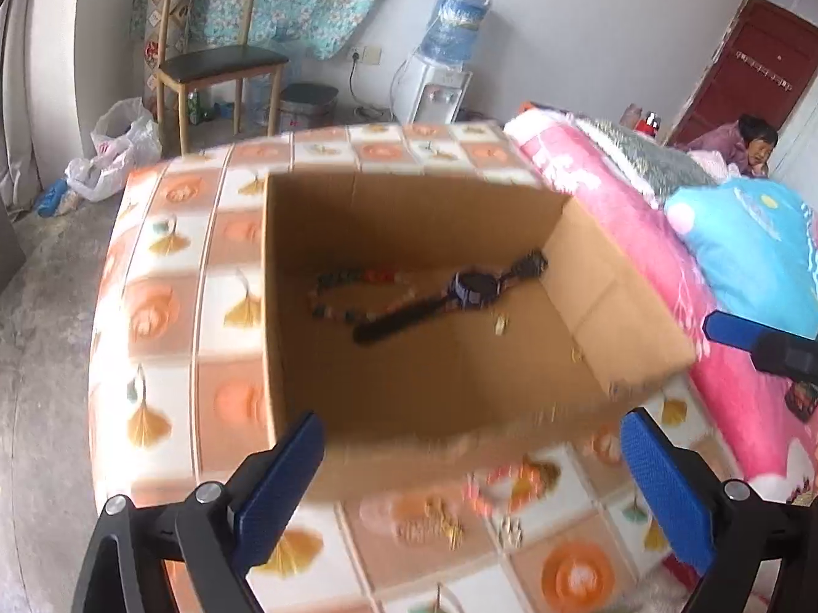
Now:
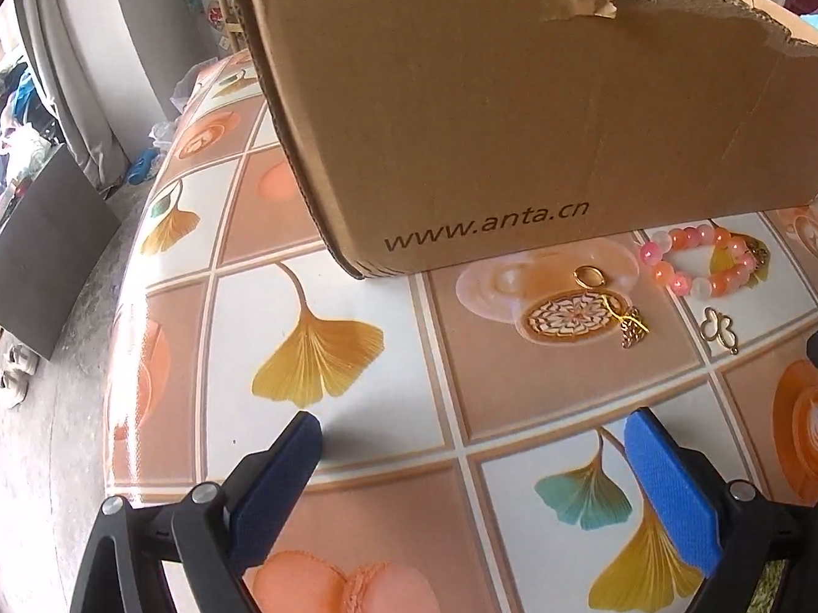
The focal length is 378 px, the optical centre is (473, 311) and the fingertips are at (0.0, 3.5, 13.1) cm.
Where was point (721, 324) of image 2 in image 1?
[513, 527]
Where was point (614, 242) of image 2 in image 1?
[452, 481]
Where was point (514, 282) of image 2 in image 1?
[391, 511]
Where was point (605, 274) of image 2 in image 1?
[444, 501]
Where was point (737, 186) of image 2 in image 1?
[549, 433]
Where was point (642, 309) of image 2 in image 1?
[464, 522]
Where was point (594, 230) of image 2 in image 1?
[440, 474]
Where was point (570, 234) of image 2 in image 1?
[425, 481]
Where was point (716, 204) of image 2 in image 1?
[531, 444]
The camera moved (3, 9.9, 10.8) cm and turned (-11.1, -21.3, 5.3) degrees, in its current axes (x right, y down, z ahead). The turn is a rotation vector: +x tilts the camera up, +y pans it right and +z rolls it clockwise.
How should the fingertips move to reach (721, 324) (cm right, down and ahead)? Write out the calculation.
Same point in image 1: (513, 527)
Lens distortion: too large to triangulate
Depth by eye: about 13.4 cm
Right of the camera: about 10.4 cm
Down from the camera: about 0.6 cm
From the fingertips = (right, down, depth) - fingertips = (10.4, 0.6, 13.4) - (0.0, 3.5, 13.1) = (10.4, -2.9, 0.3) cm
Would the fingertips close on that exact spot? no
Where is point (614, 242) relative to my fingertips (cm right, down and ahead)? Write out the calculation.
Same point in image 1: (452, 481)
Lens distortion: too large to triangulate
Depth by eye: about 15.5 cm
Right of the camera: about 6.1 cm
Down from the camera: about -3.0 cm
From the fingertips = (right, down, depth) - fingertips = (6.1, -3.0, 15.5) - (0.0, 3.5, 13.1) = (6.1, -6.5, 2.4) cm
Would the fingertips close on that exact spot? no
